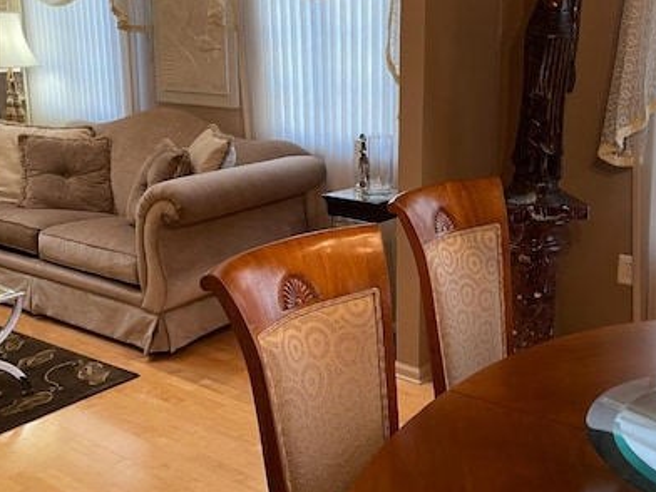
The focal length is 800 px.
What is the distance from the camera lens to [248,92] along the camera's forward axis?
4.34 meters

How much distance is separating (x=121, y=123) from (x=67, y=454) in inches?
89.9

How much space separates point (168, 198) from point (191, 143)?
0.98 m

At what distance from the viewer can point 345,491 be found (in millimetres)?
1358

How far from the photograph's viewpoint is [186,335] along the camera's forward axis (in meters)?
3.69

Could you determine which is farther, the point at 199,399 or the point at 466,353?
the point at 199,399

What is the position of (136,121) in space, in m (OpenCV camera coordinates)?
(-1.07, -0.70, 4.55)

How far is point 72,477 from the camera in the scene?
2.70 m

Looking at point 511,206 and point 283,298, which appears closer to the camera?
point 283,298

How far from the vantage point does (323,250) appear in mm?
1408

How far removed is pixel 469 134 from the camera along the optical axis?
3293mm

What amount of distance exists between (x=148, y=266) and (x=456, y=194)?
192 centimetres

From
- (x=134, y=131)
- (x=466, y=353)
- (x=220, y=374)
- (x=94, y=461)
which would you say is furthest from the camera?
(x=134, y=131)

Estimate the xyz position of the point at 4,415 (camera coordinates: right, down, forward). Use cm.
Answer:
(-122, 64, 314)

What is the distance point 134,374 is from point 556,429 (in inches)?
99.1

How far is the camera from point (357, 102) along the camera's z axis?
3895mm

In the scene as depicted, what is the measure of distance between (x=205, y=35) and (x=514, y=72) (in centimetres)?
187

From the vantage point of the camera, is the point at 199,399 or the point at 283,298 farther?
the point at 199,399

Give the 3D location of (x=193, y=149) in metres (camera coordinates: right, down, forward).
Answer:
(-0.66, -0.48, 4.00)

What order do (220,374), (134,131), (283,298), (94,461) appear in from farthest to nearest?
(134,131) > (220,374) > (94,461) > (283,298)

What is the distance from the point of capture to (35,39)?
563cm

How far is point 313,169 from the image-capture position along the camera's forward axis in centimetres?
398

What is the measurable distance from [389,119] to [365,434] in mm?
2550
